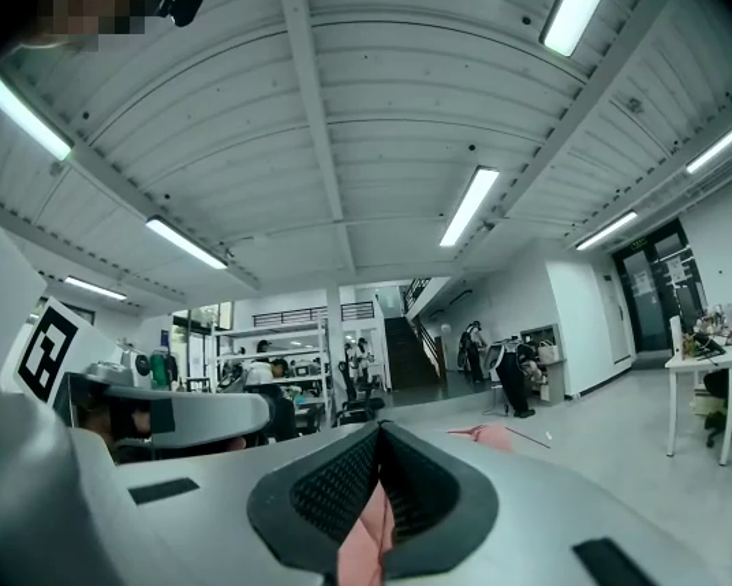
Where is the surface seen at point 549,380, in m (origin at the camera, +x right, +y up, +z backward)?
(2.826, -1.269, -2.287)

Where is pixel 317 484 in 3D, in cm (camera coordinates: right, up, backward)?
(-1.9, -6.7, -5.4)

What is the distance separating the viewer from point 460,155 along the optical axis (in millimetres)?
1638

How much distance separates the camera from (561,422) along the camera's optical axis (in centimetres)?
156.9

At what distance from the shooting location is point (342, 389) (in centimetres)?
300.3

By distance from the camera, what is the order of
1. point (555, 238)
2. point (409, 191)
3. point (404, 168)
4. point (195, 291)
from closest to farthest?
point (404, 168) → point (409, 191) → point (555, 238) → point (195, 291)

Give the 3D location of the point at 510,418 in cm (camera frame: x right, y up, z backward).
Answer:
(206.5, -175.8, -220.5)

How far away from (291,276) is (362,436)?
3.887m

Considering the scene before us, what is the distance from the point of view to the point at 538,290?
9.588 feet

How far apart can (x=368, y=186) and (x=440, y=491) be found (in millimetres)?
2262

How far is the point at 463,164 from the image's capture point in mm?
1739

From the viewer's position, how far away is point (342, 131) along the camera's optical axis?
4.671 ft

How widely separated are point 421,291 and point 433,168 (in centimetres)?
326.0

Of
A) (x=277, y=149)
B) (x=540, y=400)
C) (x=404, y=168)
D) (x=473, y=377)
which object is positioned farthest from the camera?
(x=473, y=377)

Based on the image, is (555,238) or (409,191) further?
(555,238)

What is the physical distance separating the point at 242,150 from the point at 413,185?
1587 millimetres

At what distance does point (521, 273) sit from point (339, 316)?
3469 mm

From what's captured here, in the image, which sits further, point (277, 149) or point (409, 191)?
point (409, 191)

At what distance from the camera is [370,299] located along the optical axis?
5164 millimetres

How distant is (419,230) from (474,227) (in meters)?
0.818

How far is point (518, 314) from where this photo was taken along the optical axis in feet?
11.051

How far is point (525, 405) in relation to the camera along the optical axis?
2.225m

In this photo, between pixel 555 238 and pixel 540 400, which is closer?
pixel 540 400
